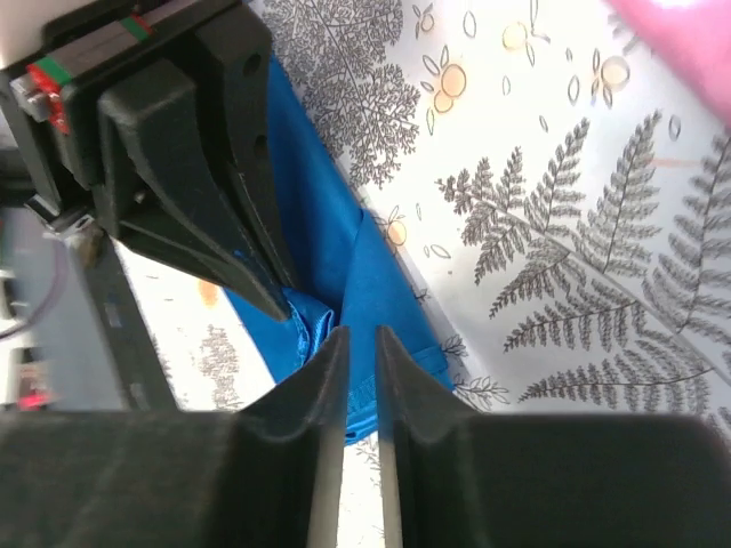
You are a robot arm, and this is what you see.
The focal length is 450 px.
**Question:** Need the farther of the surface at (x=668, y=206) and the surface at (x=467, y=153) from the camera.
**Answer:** The surface at (x=467, y=153) is deeper.

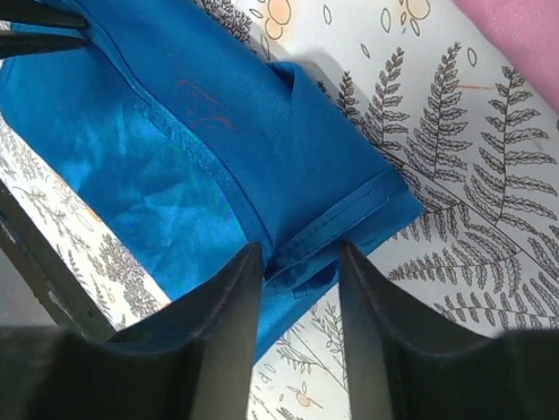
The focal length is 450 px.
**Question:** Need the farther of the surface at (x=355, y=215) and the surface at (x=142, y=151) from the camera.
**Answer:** The surface at (x=142, y=151) is deeper.

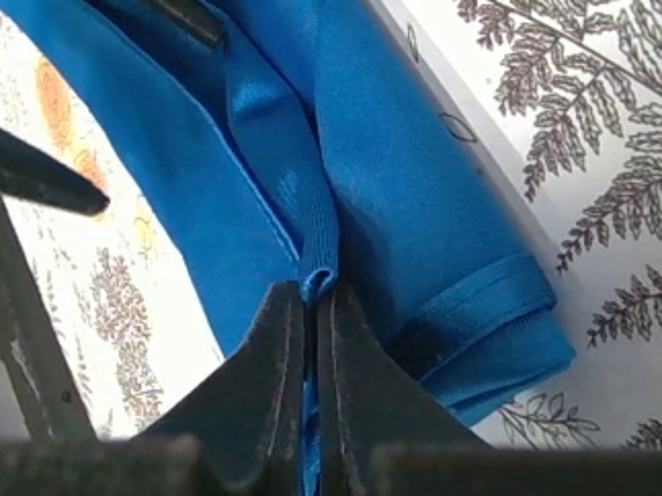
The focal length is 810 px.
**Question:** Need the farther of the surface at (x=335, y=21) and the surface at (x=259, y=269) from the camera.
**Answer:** The surface at (x=259, y=269) is deeper.

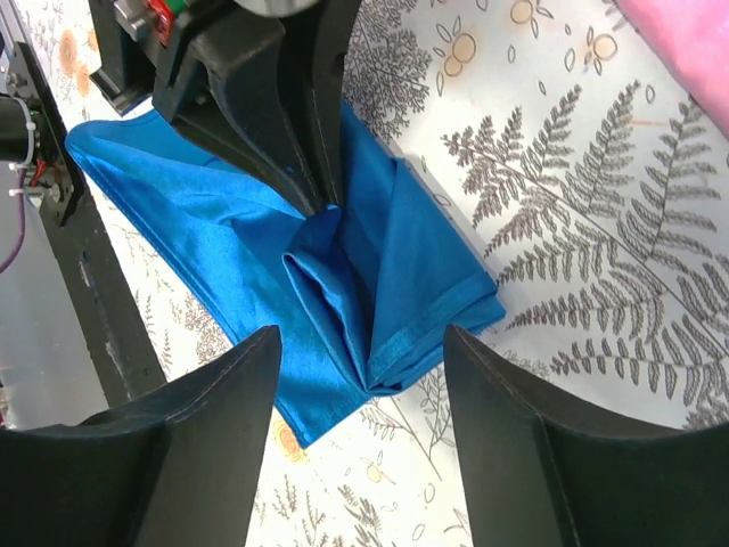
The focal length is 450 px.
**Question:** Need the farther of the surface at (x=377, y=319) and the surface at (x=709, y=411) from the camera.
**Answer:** The surface at (x=377, y=319) is deeper.

